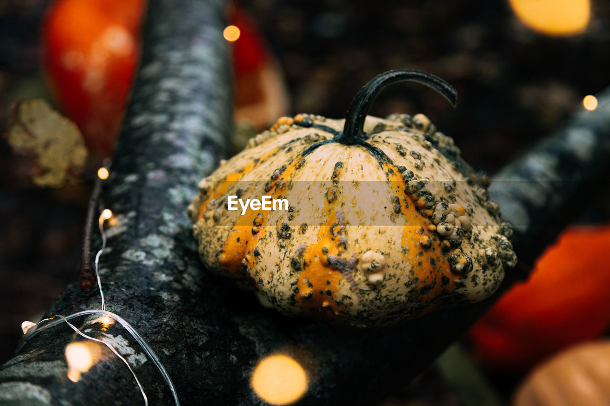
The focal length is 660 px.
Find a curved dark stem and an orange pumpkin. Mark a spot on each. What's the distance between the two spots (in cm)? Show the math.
Curved dark stem: at (372, 92), depth ≈ 25.5 cm
Orange pumpkin: at (354, 216), depth ≈ 24.2 cm
Gap in the image plane ≈ 4.9 cm
Depth gap = 25.5 − 24.2 = 1.3 cm
Distance = √(gap in the image plane² + depth gap²) = √(4.9² + 1.3²) = 5.1 cm
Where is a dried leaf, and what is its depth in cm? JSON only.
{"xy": [47, 141], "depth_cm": 31.8}
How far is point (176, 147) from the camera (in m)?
0.341
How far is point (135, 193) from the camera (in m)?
0.313
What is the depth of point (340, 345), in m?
0.281
